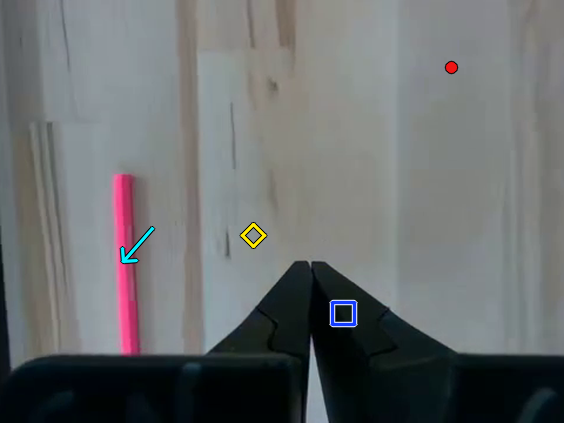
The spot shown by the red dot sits 0.161 metres from the camera.
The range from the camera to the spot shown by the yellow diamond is 0.171 metres.
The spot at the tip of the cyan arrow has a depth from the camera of 0.174 metres.
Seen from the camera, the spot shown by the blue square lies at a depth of 0.074 metres.
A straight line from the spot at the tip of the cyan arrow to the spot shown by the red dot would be 0.168 metres long.
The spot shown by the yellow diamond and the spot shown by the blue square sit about 0.100 metres from each other.
